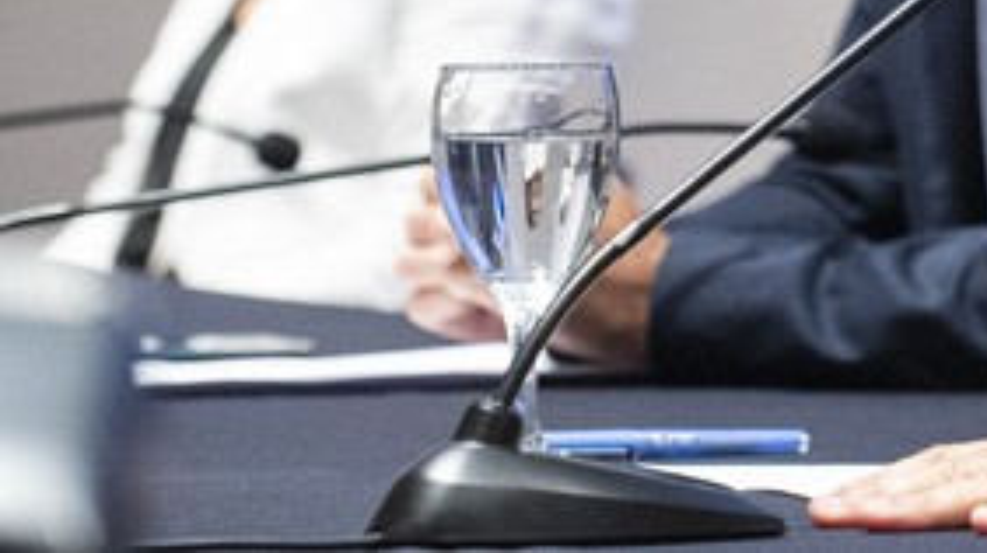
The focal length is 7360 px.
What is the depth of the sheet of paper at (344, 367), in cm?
508.6
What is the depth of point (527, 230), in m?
3.900
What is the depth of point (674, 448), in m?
4.141
